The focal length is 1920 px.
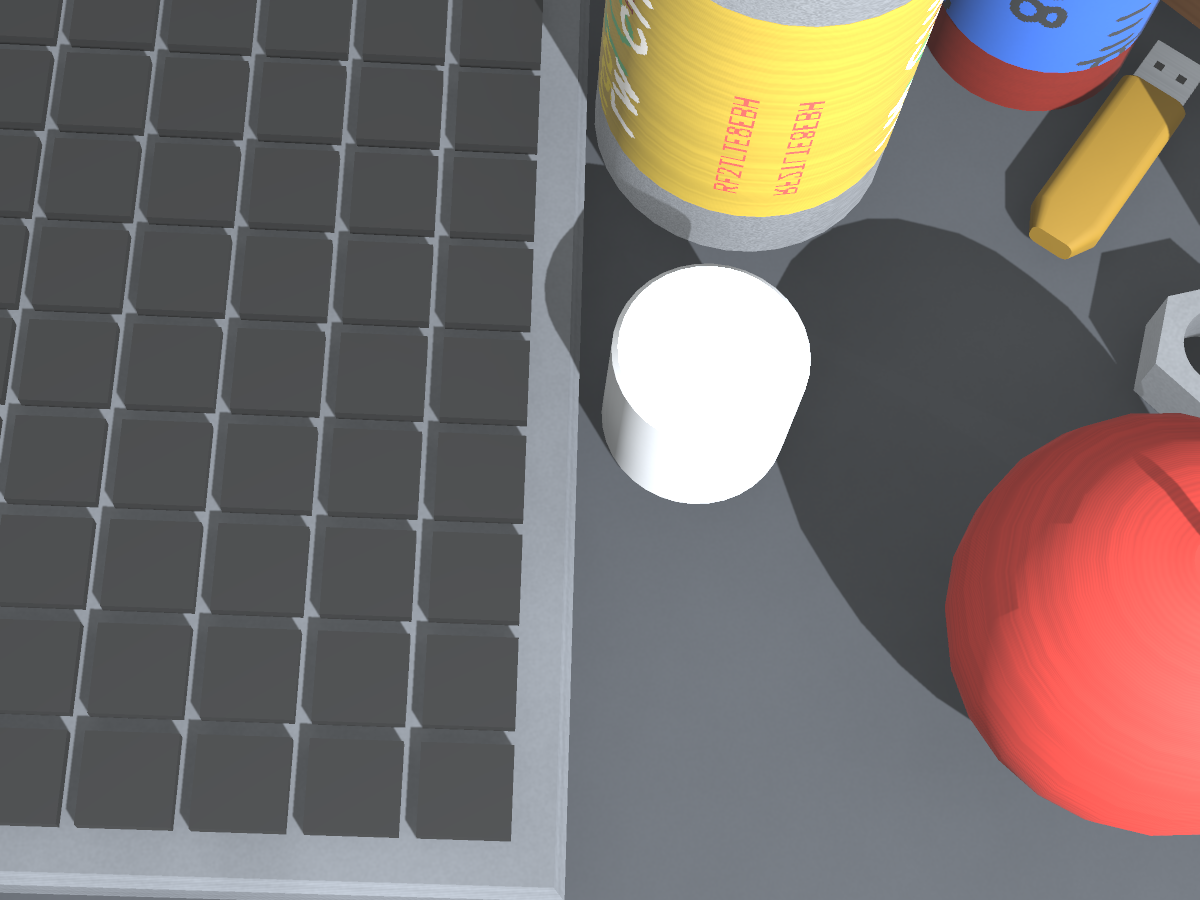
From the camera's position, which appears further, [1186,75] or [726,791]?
[1186,75]

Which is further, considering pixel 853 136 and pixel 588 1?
pixel 588 1

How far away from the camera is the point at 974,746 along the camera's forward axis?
352 mm

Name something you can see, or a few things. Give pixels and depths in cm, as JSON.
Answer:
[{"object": "USB stick", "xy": [1113, 153], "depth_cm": 38.8}]

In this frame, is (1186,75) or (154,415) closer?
(154,415)

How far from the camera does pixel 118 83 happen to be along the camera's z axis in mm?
371

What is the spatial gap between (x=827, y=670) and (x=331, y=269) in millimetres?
120

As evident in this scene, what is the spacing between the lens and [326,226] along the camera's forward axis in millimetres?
363

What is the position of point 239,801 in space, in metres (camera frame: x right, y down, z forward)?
(-0.061, 0.059, 0.324)

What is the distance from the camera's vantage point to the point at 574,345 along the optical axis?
361mm

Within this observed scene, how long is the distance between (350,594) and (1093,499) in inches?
5.03

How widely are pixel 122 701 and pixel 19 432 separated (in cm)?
5.4

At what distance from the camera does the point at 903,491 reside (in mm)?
369

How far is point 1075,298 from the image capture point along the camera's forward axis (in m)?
0.386

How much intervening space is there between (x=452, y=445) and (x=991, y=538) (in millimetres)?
98

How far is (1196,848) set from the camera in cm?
34.7

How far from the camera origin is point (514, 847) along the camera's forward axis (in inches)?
12.85

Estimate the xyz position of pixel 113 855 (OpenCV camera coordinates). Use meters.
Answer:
(-0.082, 0.068, 0.322)
